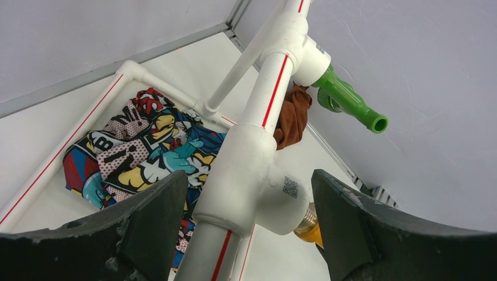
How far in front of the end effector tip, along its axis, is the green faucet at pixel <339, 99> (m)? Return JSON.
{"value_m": 0.117}
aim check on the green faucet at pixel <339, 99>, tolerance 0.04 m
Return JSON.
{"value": false}
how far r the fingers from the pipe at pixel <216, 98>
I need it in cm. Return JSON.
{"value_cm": 39.5}
